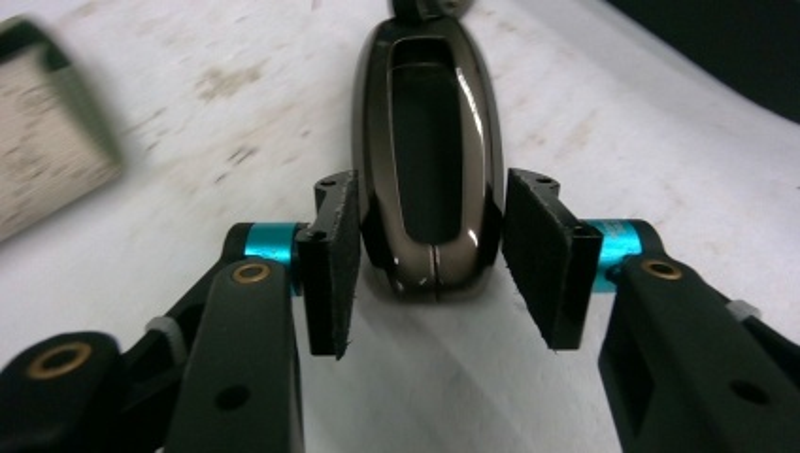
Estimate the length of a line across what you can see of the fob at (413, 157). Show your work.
True span: about 3.6 cm
Edge pixels: (355, 163), (498, 149)
Span in pixels = sqrt((498 - 355)^2 + (163 - 149)^2) = 144 px
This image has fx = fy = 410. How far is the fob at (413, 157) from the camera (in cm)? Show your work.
Distance from the camera = focal length * true span / span in pixels = 410 * 3.6 / 144 = 10.2 cm
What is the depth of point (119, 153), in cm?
13.2
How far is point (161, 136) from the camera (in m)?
0.134
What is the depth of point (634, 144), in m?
0.125
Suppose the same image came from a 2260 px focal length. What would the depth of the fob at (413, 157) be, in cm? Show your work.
Distance from the camera = focal length * true span / span in pixels = 2260 * 3.6 / 144 = 56.5 cm
